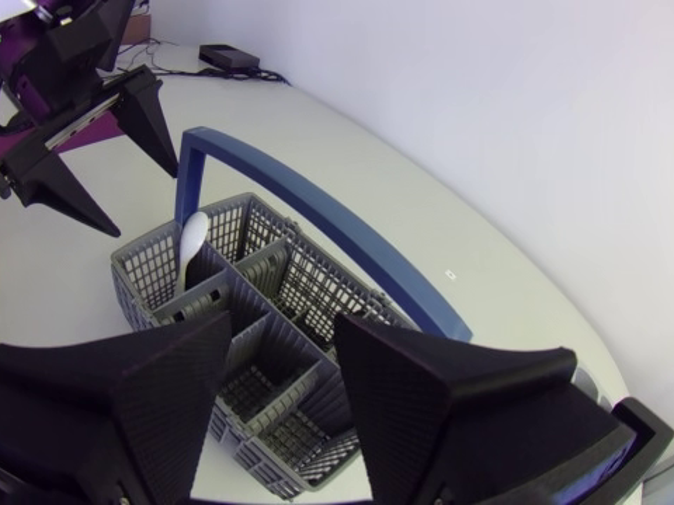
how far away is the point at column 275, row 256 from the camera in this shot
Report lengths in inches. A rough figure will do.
I'd estimate 11in.
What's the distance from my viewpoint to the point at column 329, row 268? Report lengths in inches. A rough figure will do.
About 11in from the camera.
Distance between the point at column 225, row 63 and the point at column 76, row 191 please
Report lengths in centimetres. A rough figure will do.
Looks like 94cm.
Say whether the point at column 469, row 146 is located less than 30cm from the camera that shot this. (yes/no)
No
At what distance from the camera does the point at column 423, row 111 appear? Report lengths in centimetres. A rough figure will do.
The point at column 423, row 111 sits about 70cm away.
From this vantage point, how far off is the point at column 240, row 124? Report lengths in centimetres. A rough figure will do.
64cm or so.
